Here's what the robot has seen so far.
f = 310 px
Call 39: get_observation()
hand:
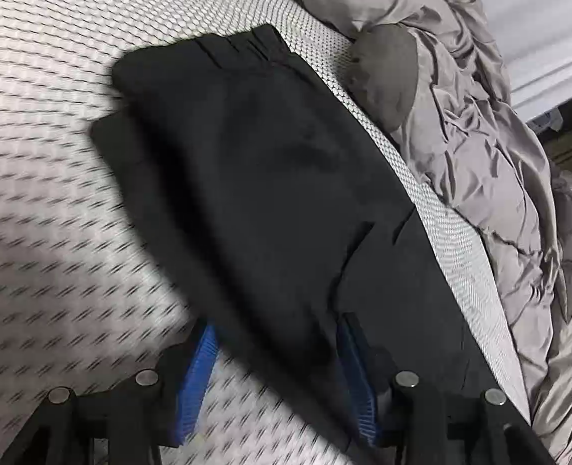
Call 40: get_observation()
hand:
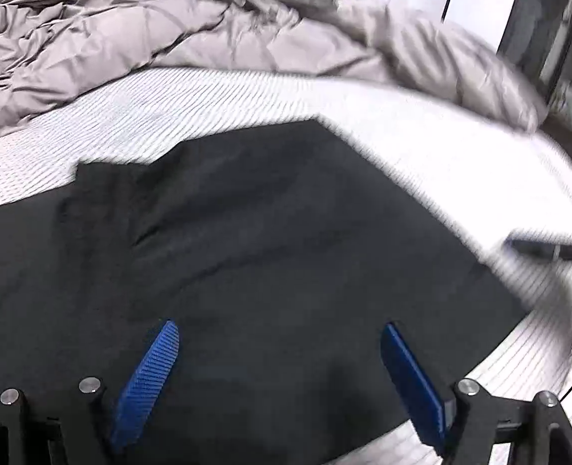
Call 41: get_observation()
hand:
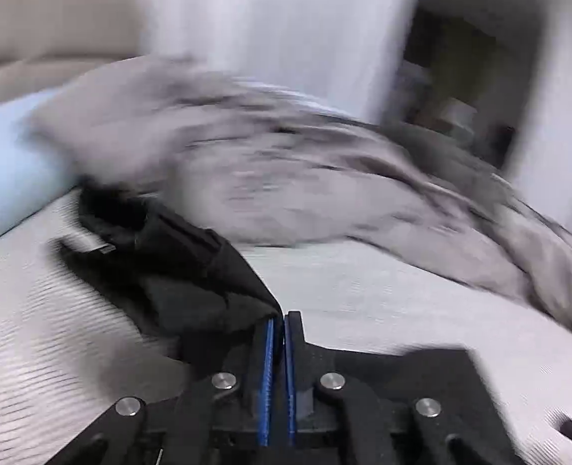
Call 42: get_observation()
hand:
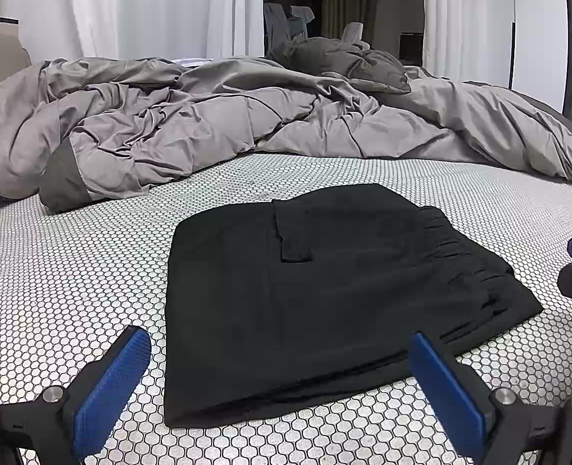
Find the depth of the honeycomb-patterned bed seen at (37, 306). Roughly 9.7 inches.
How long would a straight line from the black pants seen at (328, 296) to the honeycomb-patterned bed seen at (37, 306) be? ~11.9 inches
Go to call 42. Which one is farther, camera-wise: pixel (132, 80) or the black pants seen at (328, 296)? Farther: pixel (132, 80)
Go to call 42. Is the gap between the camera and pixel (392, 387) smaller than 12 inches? Yes
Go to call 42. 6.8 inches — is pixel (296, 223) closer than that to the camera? No
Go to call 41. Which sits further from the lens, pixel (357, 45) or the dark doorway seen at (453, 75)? The dark doorway seen at (453, 75) sits farther back.
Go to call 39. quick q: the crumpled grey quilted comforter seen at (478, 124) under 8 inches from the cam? No
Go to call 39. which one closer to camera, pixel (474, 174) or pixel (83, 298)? That would be pixel (83, 298).
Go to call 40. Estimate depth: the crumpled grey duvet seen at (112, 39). It's roughly 17.1 inches from the lens.
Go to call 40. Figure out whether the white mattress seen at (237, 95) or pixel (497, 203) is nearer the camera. It looks like pixel (497, 203) is nearer.
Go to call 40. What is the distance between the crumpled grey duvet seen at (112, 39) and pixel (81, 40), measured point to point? Just about 2.5 inches.
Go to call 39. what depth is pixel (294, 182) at 6.2 inches.
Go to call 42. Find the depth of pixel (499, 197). Approximately 21.7 inches.
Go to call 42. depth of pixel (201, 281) The camera is 10.9 inches from pixel (201, 281).
